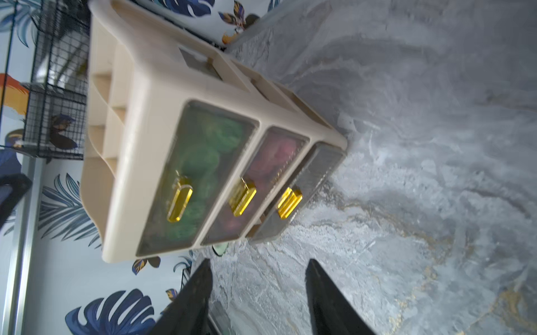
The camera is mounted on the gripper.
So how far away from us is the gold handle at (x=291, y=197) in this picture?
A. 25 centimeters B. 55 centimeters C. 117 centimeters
A

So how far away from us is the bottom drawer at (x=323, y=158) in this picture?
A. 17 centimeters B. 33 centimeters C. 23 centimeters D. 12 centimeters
C

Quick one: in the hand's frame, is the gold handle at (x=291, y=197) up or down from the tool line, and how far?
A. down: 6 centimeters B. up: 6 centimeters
A

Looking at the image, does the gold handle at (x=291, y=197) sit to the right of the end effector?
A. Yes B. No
A

